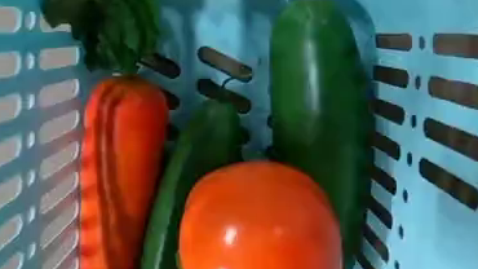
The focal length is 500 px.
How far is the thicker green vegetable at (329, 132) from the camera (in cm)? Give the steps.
Real size ~ 5.1 cm
Edges: (271, 132), (371, 132)
Apparent size = 371 - 271 = 100 px
Depth = focal length * real size / apparent size = 500 * 5.1 / 100 = 25.5 cm
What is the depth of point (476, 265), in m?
0.166
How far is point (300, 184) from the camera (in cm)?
21.4
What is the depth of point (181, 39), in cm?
27.5
